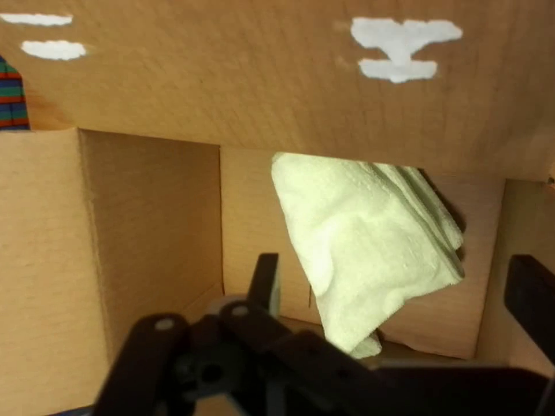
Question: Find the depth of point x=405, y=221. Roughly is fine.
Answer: about 35 centimetres

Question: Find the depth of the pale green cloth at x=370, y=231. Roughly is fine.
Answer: about 36 centimetres

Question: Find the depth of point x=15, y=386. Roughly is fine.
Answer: about 33 centimetres

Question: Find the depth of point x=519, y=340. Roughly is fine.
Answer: about 21 centimetres

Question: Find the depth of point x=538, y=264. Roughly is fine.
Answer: about 14 centimetres

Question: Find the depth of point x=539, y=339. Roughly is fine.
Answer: about 13 centimetres

